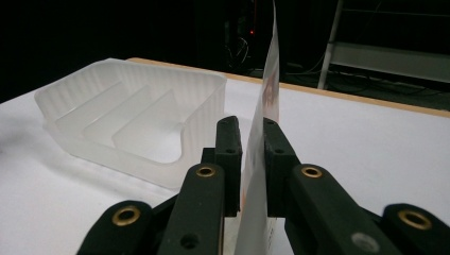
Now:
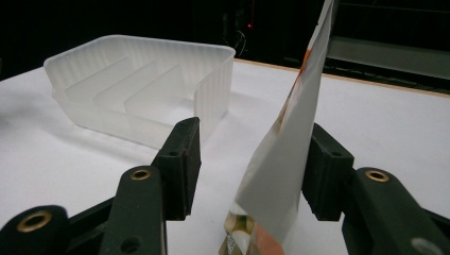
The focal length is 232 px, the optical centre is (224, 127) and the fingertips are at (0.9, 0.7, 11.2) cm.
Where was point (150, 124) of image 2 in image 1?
[139, 160]
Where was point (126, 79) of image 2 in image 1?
[118, 107]
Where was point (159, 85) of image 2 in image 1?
[151, 113]
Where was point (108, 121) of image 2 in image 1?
[99, 153]
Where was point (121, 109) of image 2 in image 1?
[110, 144]
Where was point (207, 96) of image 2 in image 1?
[196, 128]
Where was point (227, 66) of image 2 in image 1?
[220, 93]
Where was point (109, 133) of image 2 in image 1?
[101, 163]
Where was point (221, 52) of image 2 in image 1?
[213, 79]
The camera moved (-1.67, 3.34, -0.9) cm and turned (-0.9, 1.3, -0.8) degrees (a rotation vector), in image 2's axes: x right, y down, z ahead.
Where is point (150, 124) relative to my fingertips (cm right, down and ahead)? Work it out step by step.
Match in image 1: (139, 160)
Lens distortion: small
With the camera's turn undone = (139, 160) rotated by (0.9, -1.3, 0.8) degrees = (133, 155)
Disparity in y = 155 - 124 = 31 px
Pixels from centre = 155 - 127 = 28 px
Depth = (focal length × move down - pixels from centre × move ahead) / disparity = (232 × 3.34 - 28 × (-0.9)) / 31 = (774.88 - (-25.2)) / 31 = 800.08 / 31 = 25.8 cm
Right of the camera = (x - centre x) × depth / focal length = (150 - 224) × 25.8 / 232 = -8.2 cm
Down from the camera = (y - centre y) × depth / focal length = (124 - 127) × 25.8 / 232 = -0.3 cm
Offset = (right, down, depth) - fingertips = (-8.2, -0.3, 25.8) - (0.9, 0.7, 11.2) = (-9.1, -1.0, 14.6) cm
Would closing now pinch that exact spot? no
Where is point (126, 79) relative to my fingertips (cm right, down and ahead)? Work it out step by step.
Match in image 1: (118, 107)
Lens distortion: small
With the camera's turn undone = (118, 107) rotated by (0.9, -1.3, 0.8) degrees = (112, 102)
Disparity in y = 102 - 79 = 23 px
Pixels from centre = 102 - 127 = -25 px
Depth = (focal length × move down - pixels from centre × move ahead) / disparity = (232 × 3.34 - (-25) × (-0.9)) / 23 = (774.88 - 22.5) / 23 = 752.38 / 23 = 32.7 cm
Right of the camera = (x - centre x) × depth / focal length = (126 - 224) × 32.7 / 232 = -13.8 cm
Down from the camera = (y - centre y) × depth / focal length = (79 - 127) × 32.7 / 232 = -6.8 cm
Offset = (right, down, depth) - fingertips = (-13.8, -6.8, 32.7) - (0.9, 0.7, 11.2) = (-14.7, -7.5, 21.5) cm
Would closing now pinch that exact spot? no
